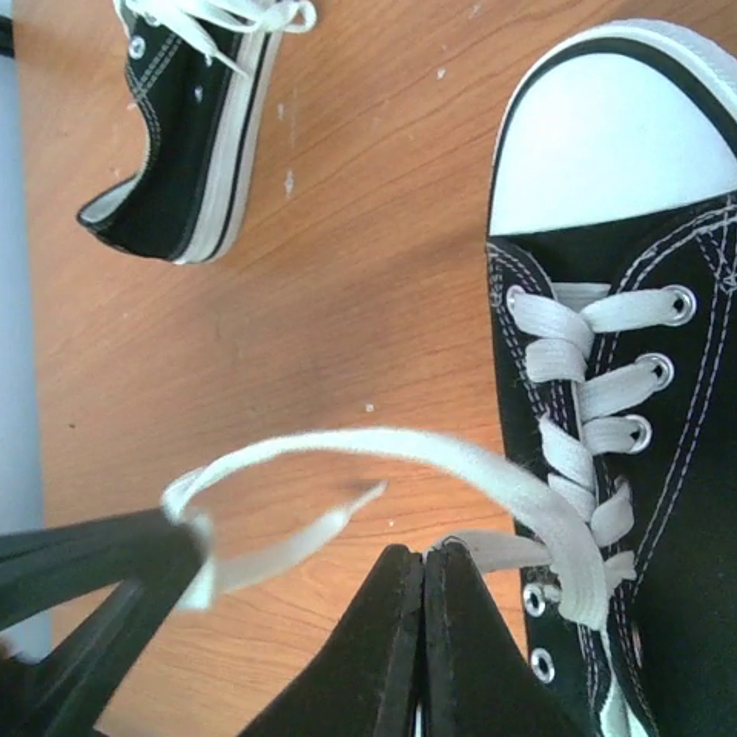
how far to strafe and how far to raise or lower to aim at the shoe seen at (676, 313)
(Unit: cm) Use signs: + is right and down.
[+5.7, -2.2]
What advance is still needed to bring the fingertips level with the shoe seen at (676, 313) in cm?
6.2
